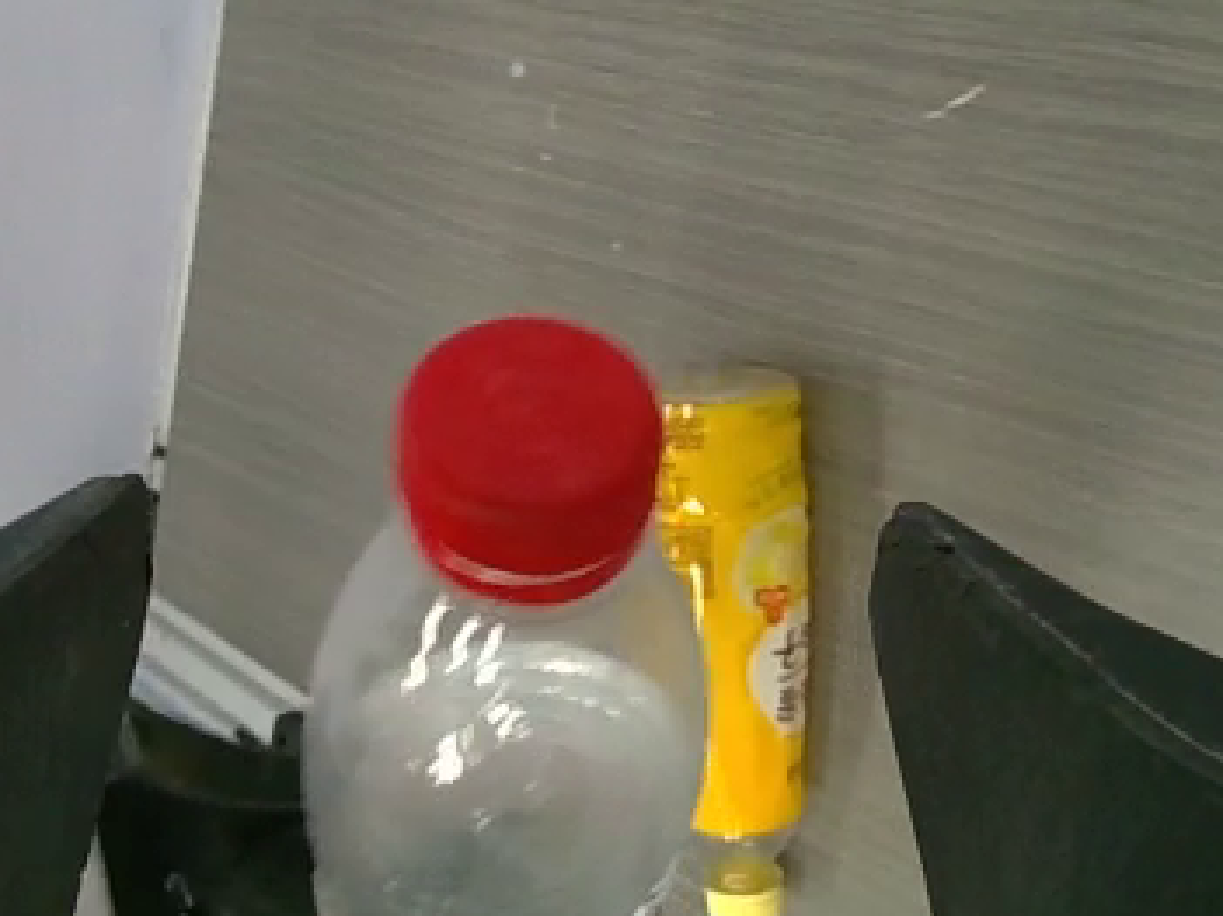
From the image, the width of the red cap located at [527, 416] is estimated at 0.03 metres.
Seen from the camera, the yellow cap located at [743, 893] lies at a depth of 0.53 metres.
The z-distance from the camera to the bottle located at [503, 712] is 0.19 metres.
